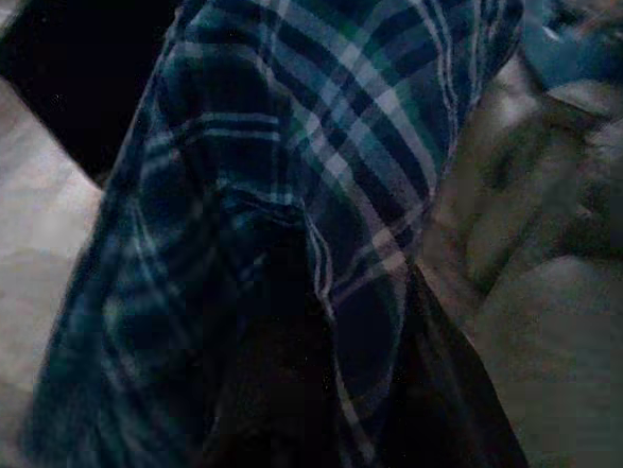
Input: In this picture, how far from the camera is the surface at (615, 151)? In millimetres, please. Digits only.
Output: 612
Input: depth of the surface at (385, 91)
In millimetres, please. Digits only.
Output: 65
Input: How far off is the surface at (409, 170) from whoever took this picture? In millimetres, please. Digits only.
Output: 63
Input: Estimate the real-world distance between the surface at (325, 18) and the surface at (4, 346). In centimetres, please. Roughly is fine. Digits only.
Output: 97
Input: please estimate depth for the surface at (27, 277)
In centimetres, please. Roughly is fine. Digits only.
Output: 89
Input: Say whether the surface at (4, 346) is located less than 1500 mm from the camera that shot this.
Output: yep
